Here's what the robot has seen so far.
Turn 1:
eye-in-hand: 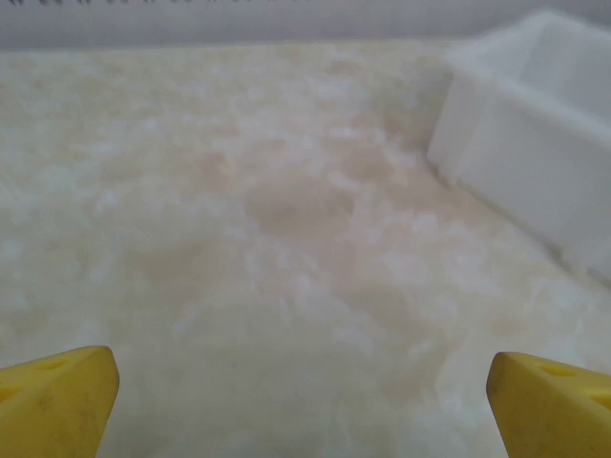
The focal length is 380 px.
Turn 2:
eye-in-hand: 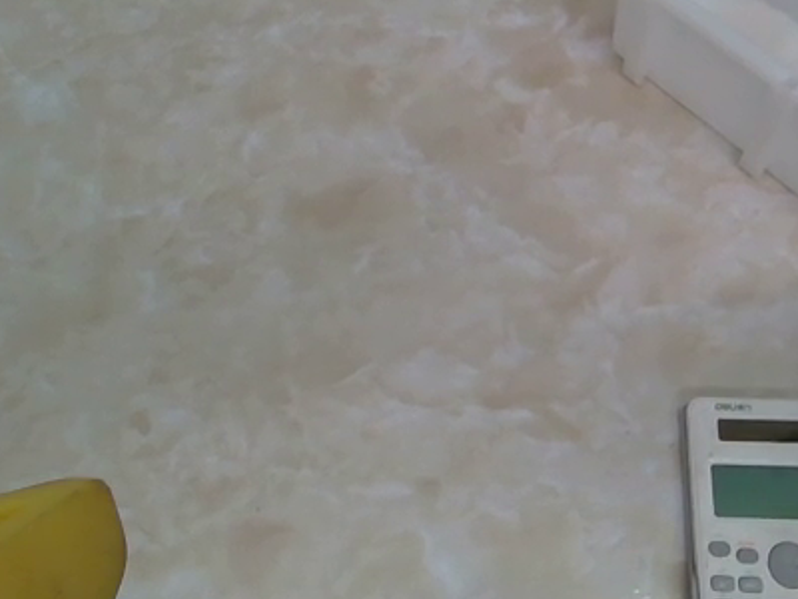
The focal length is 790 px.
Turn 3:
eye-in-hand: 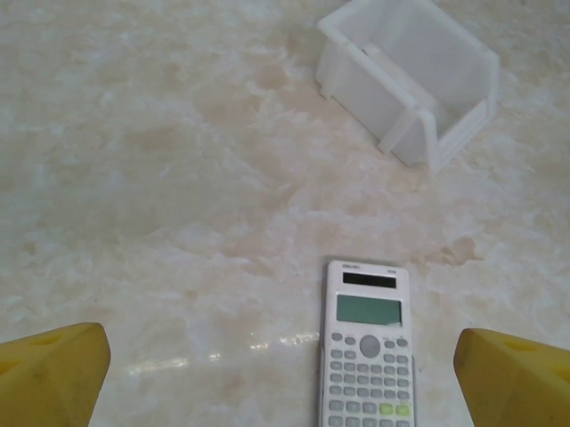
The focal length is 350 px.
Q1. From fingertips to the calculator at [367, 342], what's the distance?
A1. 23.1 cm

